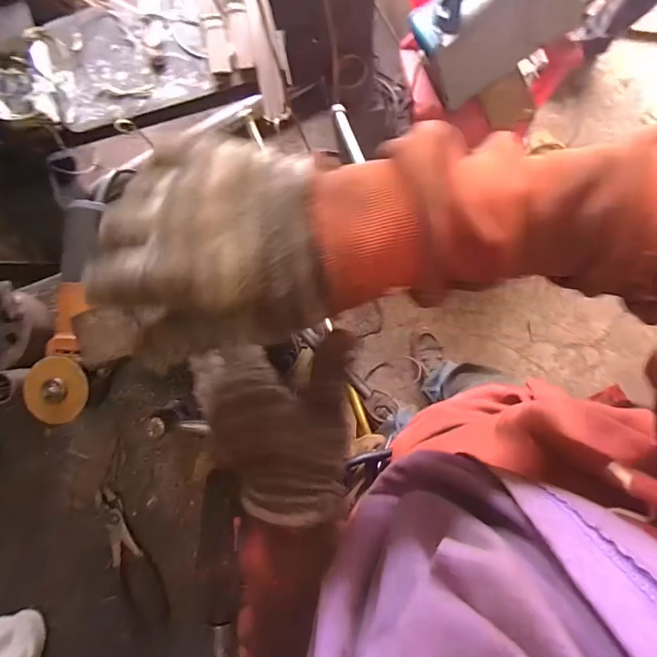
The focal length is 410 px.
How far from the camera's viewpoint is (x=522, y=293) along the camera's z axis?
1.329 m

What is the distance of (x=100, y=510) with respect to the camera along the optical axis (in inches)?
21.10

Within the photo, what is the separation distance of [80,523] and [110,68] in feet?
3.517

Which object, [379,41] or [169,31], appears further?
[379,41]

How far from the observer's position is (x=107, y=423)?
55.9 centimetres

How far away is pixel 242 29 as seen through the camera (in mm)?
1022

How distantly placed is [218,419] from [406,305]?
1.127 m

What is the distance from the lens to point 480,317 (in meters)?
1.320

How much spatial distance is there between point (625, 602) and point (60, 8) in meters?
1.715

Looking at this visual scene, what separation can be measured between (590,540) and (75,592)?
0.625 m

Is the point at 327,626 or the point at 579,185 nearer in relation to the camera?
the point at 579,185

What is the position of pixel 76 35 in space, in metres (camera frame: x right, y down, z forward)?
(-0.635, -0.739, 1.028)

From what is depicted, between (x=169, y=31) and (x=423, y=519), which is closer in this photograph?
(x=423, y=519)

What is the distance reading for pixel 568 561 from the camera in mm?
173

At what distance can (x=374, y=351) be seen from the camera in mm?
1370

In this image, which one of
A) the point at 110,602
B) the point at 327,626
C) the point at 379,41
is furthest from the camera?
the point at 379,41

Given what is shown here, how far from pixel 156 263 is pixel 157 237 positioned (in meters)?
0.013

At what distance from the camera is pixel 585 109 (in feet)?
4.510

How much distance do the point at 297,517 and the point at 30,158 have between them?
1548 mm

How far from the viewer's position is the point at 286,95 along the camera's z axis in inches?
40.34

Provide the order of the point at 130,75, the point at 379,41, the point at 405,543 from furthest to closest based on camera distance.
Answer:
the point at 379,41 > the point at 130,75 > the point at 405,543

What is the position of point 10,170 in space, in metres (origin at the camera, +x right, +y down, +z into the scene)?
(-0.982, -0.487, 1.258)

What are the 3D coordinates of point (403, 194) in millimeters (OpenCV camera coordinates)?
(38, -69, 208)
